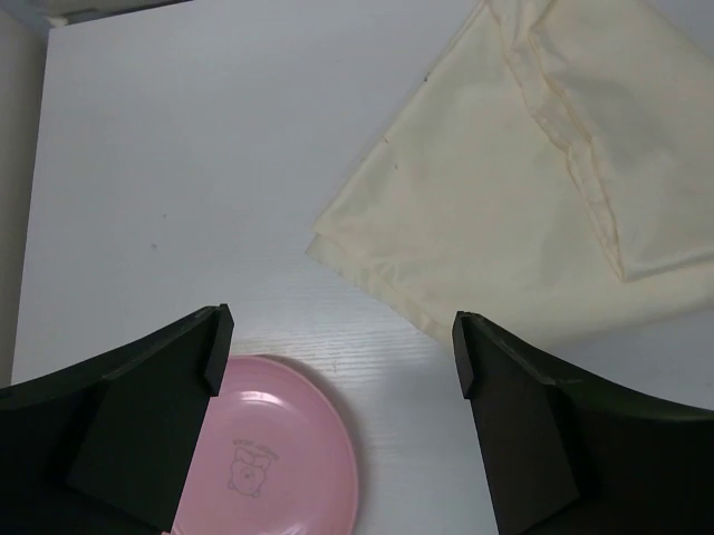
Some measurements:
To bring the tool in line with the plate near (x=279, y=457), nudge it left.
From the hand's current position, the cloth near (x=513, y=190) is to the right.
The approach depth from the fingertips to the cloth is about 21 centimeters.
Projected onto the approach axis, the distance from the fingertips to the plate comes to 3 centimeters.
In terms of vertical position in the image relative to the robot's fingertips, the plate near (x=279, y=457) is further down.
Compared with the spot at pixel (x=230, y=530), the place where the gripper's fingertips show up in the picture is higher.
